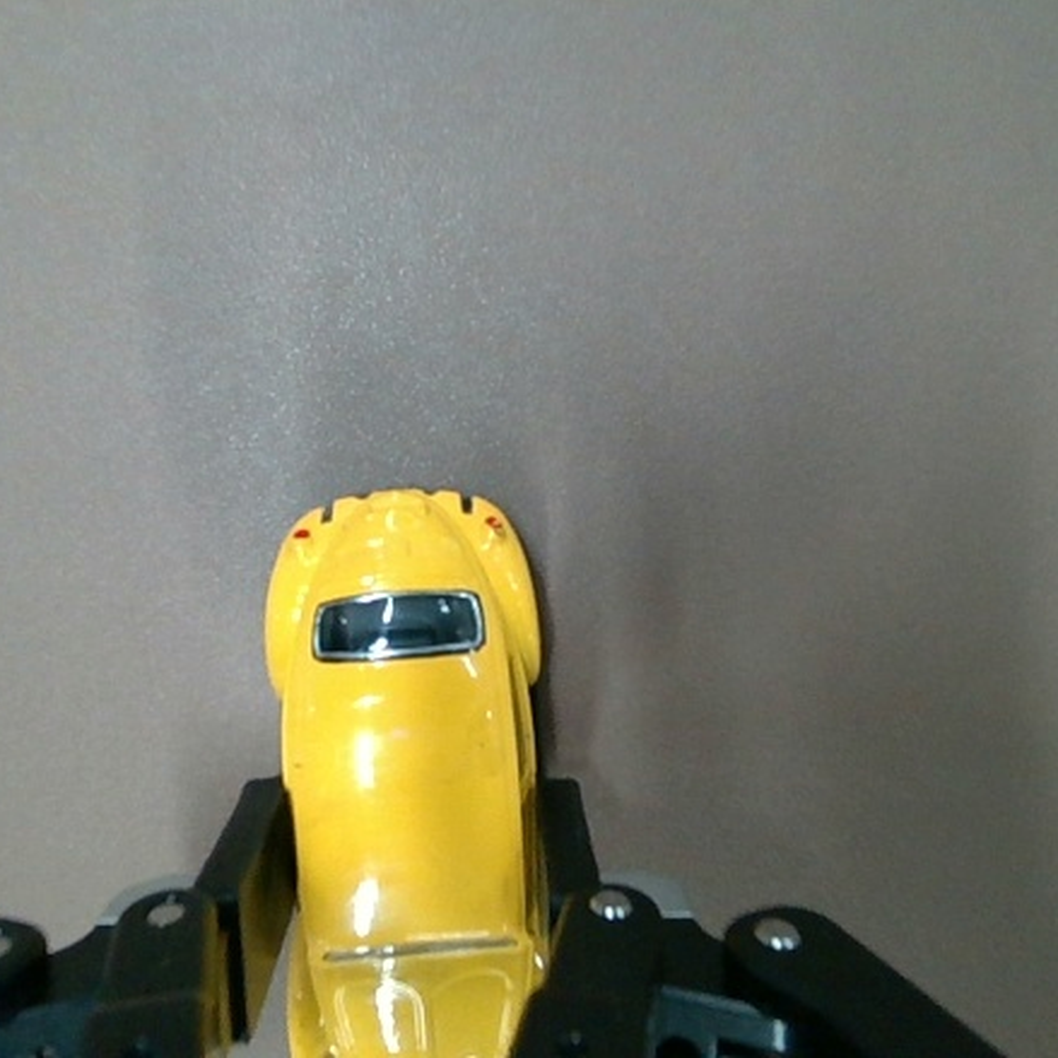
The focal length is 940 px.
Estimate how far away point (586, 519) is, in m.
0.172
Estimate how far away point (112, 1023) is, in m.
0.089
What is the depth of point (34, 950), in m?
0.107
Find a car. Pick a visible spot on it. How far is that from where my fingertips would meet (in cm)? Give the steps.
Where the fingertips would meet: pixel (414, 823), depth ≈ 16.4 cm
Car: pixel (403, 618), depth ≈ 14.3 cm
Forward = object depth − fingertip depth = 14.3 − 16.4 = -2.1 cm
Right of the fingertips ≈ 0.0 cm
Down from the fingertips ≈ -3.9 cm
Distance = √(forward² + right² + down²) = √((-2.1)² + 0.0² + (-3.9)²) = 4.4 cm
